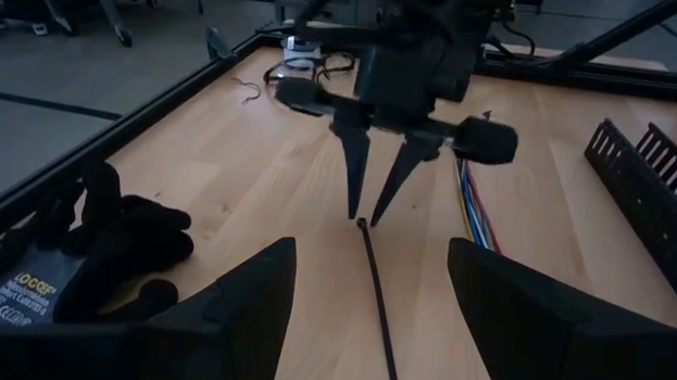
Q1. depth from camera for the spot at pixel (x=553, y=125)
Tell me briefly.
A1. 462 mm from the camera.

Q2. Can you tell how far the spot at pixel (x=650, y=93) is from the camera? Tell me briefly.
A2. 521 mm from the camera.

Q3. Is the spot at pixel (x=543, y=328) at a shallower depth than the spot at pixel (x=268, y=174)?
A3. yes

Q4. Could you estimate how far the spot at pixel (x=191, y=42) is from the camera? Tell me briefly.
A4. 3048 mm, roughly.

